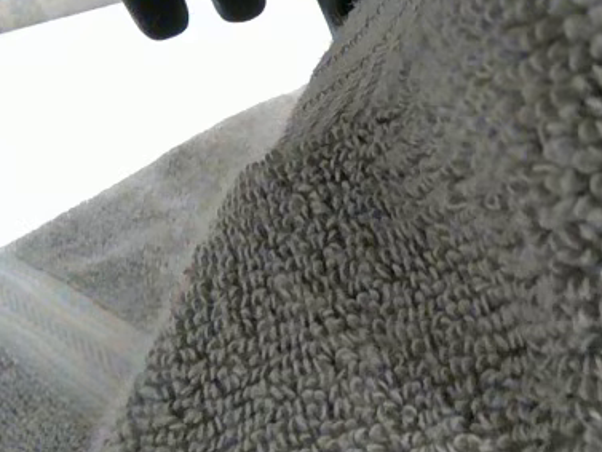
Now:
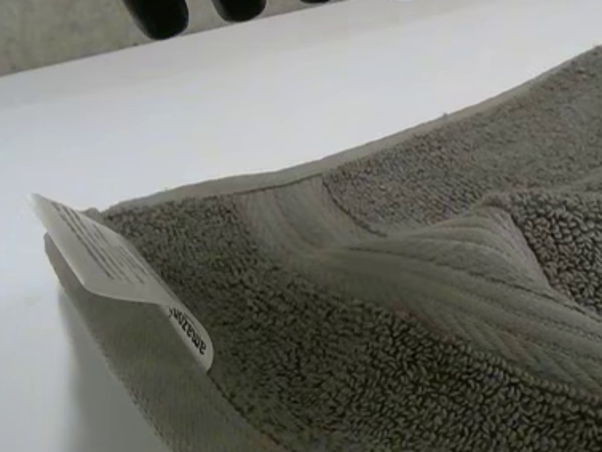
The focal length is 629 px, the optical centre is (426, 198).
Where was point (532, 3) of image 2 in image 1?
[194, 31]
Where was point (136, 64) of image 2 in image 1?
out of view
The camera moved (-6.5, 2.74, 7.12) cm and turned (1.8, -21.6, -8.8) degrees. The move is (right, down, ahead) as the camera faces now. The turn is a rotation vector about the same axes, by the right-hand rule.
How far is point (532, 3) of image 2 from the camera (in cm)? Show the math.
In image 1: (194, 31)
Lens distortion: small
Corrected for the turn = (194, 31) rotated by (-1.8, 21.6, 8.8) degrees = (465, 47)
Disparity in x = 465 − 532 = -67 px
Pixels from centre = 465 − 426 = 39 px
Depth = (focal length × move right − pixels from centre × move ahead) ÷ disparity = (629 × (-6.5) − 39 × 7.12) ÷ (-67) = (-4088.5 − 277.68) ÷ (-67) = -4366.18 ÷ (-67) = 65.2 cm
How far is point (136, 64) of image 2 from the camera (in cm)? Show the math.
In image 1: out of view, so can't triangulate
Depth by eye ≈ 55.3 cm
